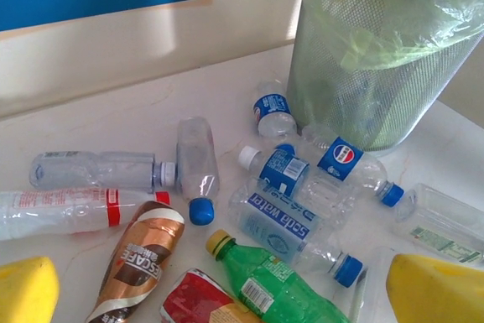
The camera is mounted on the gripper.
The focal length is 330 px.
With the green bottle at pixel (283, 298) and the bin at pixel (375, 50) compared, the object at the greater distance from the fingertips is the bin.
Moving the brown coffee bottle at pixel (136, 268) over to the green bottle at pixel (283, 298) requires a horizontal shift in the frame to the right.
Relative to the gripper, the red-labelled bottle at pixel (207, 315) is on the left.
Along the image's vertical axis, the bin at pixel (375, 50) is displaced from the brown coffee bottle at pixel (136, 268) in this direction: up.
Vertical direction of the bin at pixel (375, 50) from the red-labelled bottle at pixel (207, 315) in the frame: up
